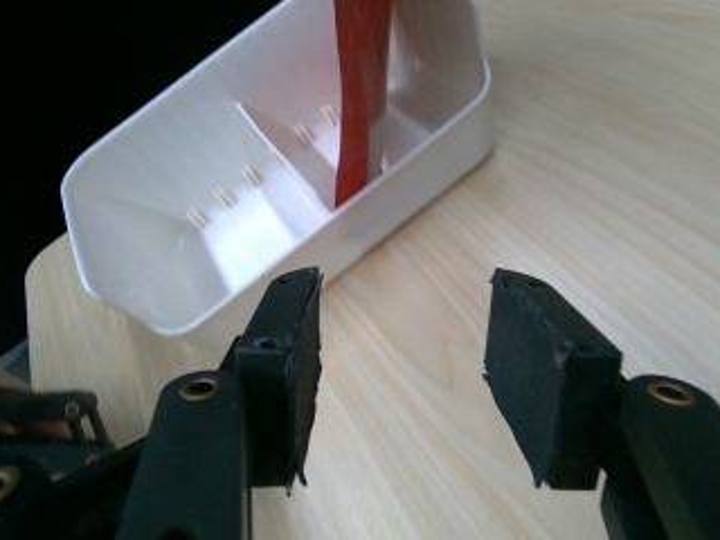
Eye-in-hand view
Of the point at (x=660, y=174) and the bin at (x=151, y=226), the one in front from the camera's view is the point at (x=660, y=174).
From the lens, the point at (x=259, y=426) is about seventy-four millimetres away.
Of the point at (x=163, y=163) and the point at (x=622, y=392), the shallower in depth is the point at (x=622, y=392).
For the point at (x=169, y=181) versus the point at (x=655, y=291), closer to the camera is the point at (x=655, y=291).
